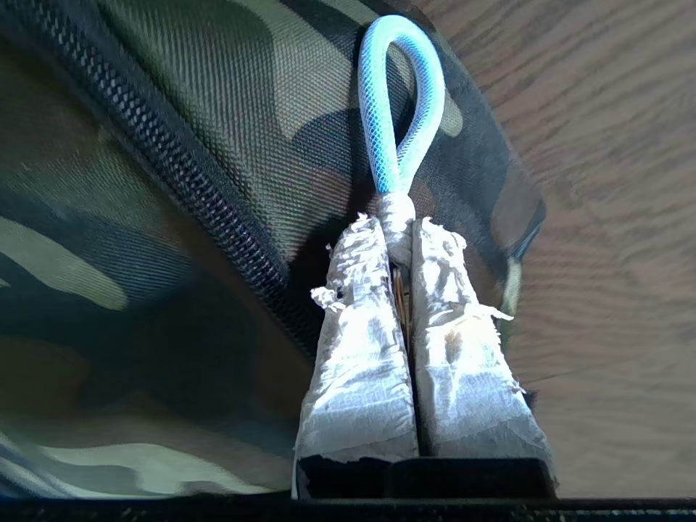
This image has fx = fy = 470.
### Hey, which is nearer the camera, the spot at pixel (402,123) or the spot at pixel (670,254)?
spot at pixel (402,123)

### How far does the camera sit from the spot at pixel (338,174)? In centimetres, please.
12.7

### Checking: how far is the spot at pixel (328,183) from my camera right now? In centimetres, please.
12.5

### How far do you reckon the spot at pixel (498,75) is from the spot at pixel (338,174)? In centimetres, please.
13.4

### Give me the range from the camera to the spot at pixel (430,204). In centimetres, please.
15.8

